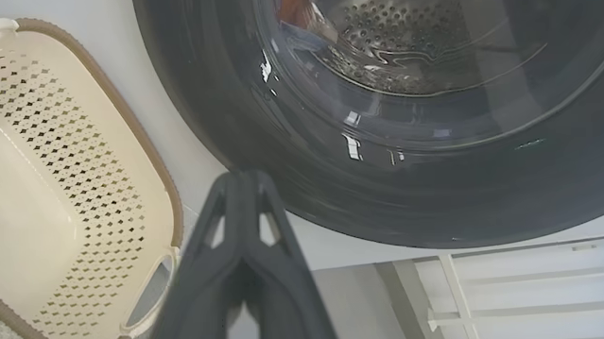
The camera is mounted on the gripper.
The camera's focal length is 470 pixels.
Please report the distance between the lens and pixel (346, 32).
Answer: Approximately 0.415 m.
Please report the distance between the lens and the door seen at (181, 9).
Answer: Approximately 0.365 m.
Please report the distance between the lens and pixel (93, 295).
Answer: Approximately 0.447 m.
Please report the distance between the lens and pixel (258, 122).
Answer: Approximately 0.407 m.
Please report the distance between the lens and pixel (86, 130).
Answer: Approximately 0.472 m.
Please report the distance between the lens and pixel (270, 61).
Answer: Approximately 0.414 m.
